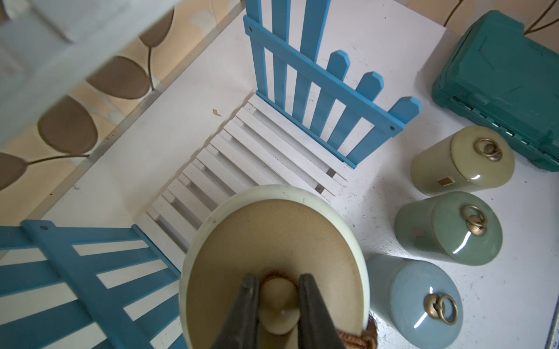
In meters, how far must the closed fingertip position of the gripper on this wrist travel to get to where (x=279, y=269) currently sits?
0.006

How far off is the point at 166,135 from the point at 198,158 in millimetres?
83

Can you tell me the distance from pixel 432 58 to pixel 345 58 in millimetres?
344

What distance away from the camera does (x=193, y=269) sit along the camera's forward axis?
0.107m

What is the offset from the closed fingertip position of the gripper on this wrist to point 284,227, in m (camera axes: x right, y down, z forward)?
(0.003, -0.023, 0.012)

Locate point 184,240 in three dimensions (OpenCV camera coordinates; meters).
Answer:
(-0.142, 0.094, 0.291)

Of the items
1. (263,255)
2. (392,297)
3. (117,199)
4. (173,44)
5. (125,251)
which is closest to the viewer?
(263,255)

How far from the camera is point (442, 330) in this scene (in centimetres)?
19.4

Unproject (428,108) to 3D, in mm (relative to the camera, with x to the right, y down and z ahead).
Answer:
(279, -114, 363)

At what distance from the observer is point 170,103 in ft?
1.171

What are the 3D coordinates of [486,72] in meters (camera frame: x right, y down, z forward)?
(0.342, -0.156, 0.320)

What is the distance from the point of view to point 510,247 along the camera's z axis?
12.00 inches

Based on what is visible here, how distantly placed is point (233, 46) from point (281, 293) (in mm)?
430

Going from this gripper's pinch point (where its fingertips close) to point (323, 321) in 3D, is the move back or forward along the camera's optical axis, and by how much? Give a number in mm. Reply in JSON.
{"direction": "back", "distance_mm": 33}

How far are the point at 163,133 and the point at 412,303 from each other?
41.5 centimetres

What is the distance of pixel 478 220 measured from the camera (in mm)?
220

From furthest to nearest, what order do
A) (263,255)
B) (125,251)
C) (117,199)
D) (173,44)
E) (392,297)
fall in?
1. (173,44)
2. (117,199)
3. (125,251)
4. (392,297)
5. (263,255)

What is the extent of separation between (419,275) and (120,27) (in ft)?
0.936

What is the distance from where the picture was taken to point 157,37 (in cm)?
34.3

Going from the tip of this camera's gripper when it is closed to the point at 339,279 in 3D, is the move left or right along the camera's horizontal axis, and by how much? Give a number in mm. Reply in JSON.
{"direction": "right", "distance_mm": 32}

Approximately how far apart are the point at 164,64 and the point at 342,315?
459mm

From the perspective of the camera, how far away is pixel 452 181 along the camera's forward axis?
0.261 meters

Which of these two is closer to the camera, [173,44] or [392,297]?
[392,297]

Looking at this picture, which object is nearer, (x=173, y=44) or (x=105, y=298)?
(x=105, y=298)

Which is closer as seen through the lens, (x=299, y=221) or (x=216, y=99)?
(x=299, y=221)

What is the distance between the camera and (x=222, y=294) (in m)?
0.101

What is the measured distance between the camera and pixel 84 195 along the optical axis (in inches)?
12.30
